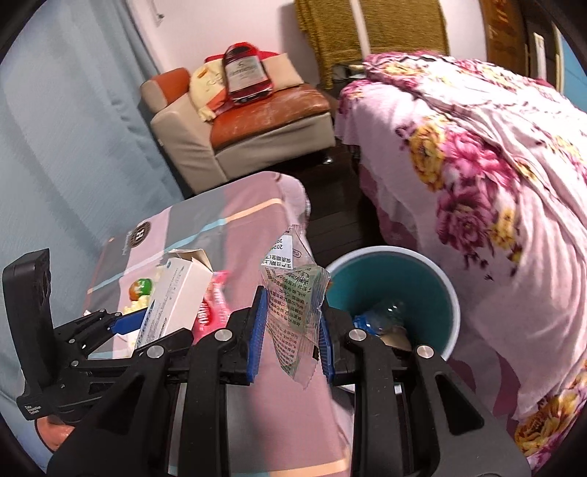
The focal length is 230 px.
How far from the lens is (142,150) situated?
2.800 ft

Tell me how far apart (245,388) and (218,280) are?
0.152m

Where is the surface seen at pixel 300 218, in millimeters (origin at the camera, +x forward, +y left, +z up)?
(623, -28, 53)

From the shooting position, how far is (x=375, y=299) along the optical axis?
418 mm

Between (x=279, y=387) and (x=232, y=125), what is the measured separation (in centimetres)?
116.6

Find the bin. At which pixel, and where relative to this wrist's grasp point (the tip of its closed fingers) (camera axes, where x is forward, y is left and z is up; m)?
(449, 293), offset (0.134, -0.233, -0.047)

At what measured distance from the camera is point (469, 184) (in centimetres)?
24.4

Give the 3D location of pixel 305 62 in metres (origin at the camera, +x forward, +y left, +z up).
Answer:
(1.314, -0.115, 1.299)

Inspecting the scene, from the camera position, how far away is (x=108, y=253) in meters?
0.502

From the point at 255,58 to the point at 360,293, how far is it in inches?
55.96

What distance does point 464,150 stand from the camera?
26.1 centimetres

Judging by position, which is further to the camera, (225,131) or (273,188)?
(225,131)

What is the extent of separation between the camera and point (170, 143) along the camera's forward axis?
3.200ft

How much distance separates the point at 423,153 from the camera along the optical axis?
332mm

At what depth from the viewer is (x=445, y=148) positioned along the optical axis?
0.286m

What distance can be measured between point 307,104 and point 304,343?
1.156 metres

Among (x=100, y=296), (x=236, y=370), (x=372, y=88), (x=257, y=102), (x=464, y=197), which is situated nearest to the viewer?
(x=236, y=370)

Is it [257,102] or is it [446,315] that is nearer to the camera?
[446,315]

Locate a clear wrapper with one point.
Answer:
(293, 312)
